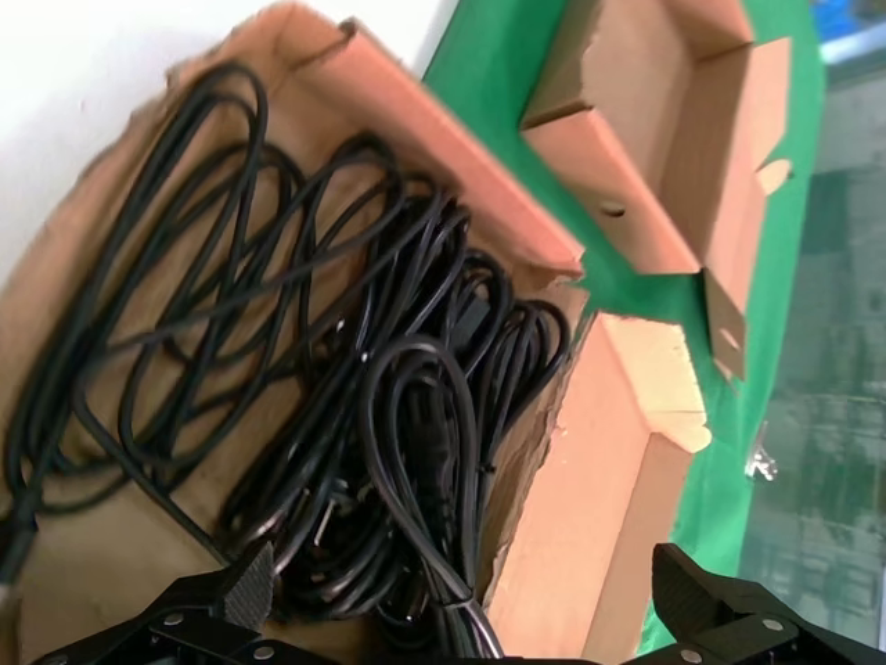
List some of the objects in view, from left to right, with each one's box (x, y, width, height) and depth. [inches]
- brown cardboard box: [0, 4, 709, 657], 9.3 in
- black cable: [0, 64, 570, 593], 8.5 in
- brown cardboard box: [489, 314, 221, 351], 14.7 in
- brown cardboard box: [523, 0, 267, 378], 18.8 in

